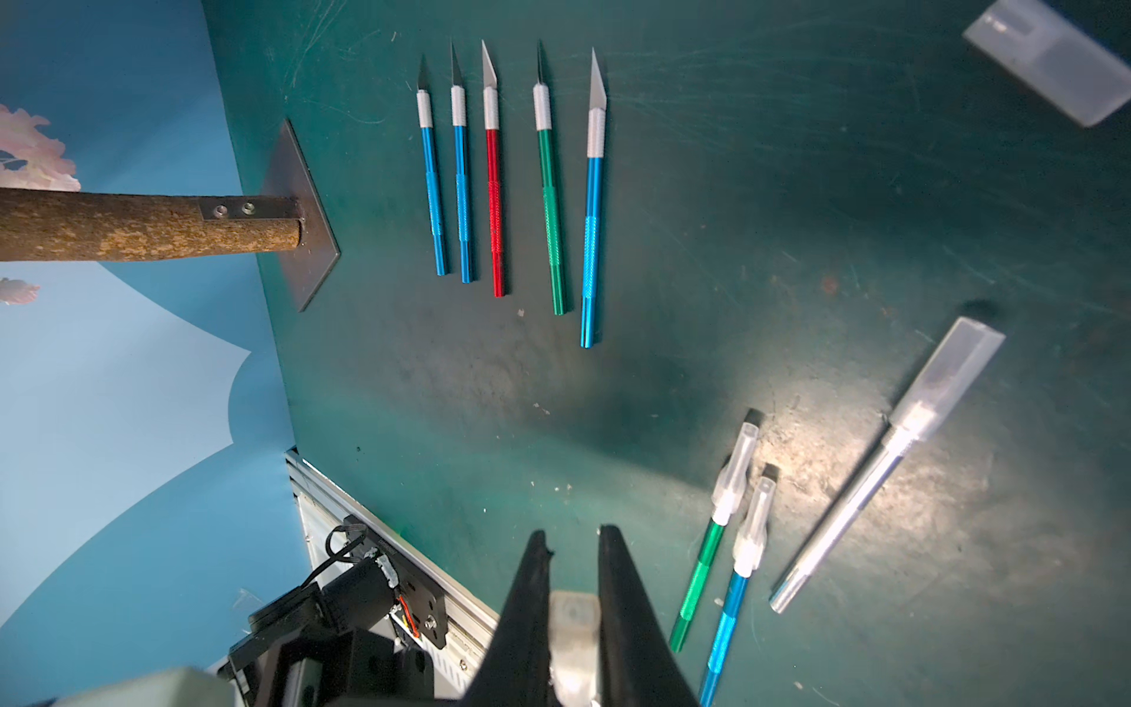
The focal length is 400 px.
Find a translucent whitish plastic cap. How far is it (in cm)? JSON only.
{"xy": [728, 494], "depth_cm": 18.3}
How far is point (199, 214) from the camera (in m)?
0.35
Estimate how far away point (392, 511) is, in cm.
42.4
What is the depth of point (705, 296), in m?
0.18
